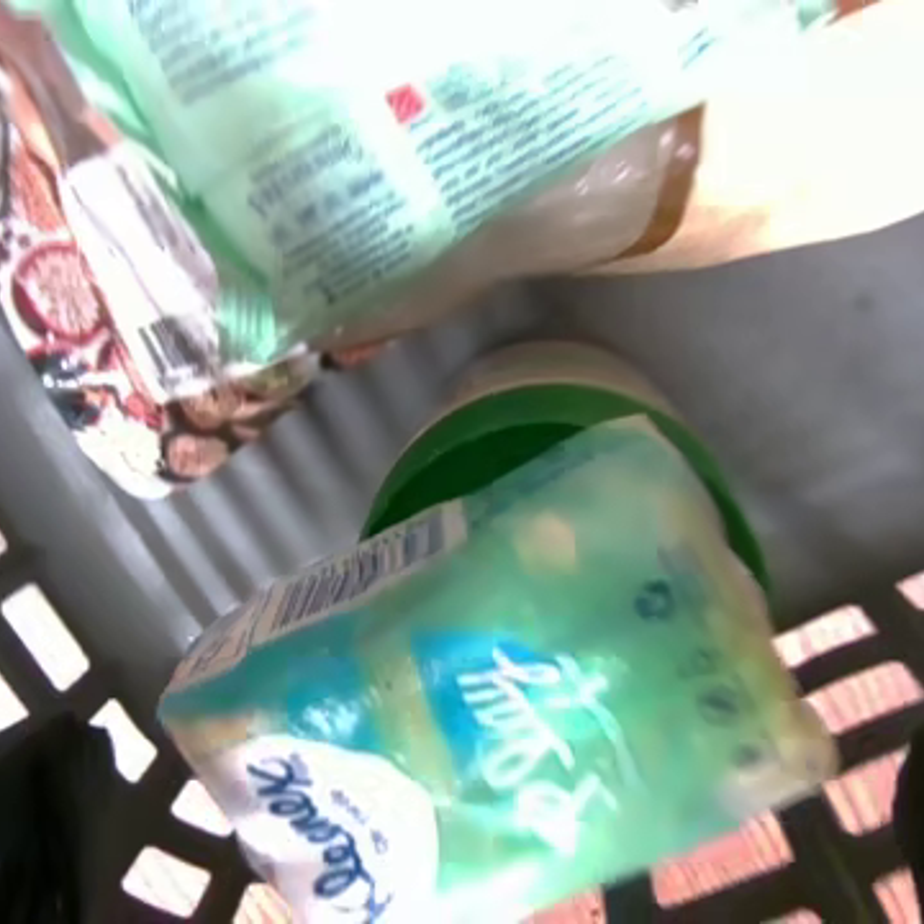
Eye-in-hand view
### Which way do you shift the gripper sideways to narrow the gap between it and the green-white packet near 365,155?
Left.

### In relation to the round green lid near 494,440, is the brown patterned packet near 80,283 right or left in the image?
Left.

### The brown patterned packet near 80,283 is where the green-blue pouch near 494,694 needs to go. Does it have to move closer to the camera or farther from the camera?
Farther.

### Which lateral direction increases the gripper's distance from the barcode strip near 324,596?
Right.

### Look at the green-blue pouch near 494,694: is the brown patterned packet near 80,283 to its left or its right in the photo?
Left.

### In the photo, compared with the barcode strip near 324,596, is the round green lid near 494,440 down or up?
Up.

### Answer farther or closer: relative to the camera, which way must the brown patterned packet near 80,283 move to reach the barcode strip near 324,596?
Closer.

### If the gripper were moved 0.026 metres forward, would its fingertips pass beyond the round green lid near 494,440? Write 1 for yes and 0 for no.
0

